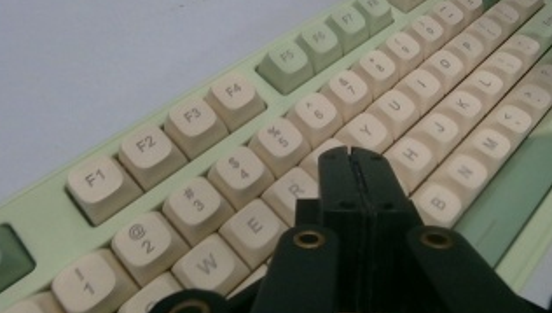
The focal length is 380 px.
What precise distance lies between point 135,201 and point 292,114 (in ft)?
0.21

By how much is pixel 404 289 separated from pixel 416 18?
0.16m

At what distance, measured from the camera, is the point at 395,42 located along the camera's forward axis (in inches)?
6.66

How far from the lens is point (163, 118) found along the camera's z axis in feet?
0.49

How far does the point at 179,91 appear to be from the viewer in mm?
200

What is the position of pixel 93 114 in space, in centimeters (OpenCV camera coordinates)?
(-8.8, -2.0, 19.2)

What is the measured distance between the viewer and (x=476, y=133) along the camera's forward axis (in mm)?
150

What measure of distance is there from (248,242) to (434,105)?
0.10 metres

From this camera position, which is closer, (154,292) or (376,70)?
(154,292)

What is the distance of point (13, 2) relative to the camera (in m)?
0.24

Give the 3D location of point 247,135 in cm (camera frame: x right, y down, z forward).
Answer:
(-1.1, -0.8, 14.7)

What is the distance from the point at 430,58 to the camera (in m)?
0.17

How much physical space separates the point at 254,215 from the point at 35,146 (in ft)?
0.39

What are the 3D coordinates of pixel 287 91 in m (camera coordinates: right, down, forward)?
(0.005, -0.027, 0.160)

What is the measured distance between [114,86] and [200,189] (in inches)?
4.12

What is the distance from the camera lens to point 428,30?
175 mm

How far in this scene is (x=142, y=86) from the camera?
20.2 cm

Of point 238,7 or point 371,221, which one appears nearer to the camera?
point 371,221

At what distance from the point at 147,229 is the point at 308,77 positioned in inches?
3.49

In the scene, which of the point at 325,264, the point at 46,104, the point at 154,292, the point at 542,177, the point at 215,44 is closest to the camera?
the point at 325,264

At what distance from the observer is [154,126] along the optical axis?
0.452ft

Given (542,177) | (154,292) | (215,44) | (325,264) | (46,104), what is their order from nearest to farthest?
1. (325,264)
2. (154,292)
3. (542,177)
4. (46,104)
5. (215,44)

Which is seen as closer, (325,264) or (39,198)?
(325,264)
